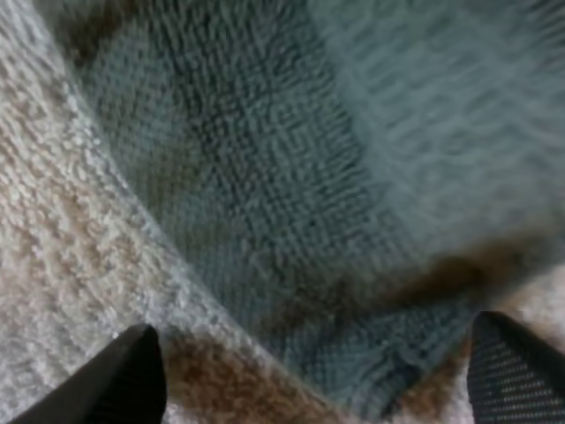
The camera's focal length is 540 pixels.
the point at (169,329) camera depth: 0.123 m
camera depth of the point at (497,251): 0.104 m
camera range to the point at (418,239): 0.102 m
camera depth of the point at (8,49): 0.105 m
depth reading for the point at (25,179): 0.113 m
the point at (365,194) camera depth: 0.101 m
direct distance the point at (497,251)–the point at (169,329): 0.072 m
the point at (419,209) distance from lens: 0.101 m
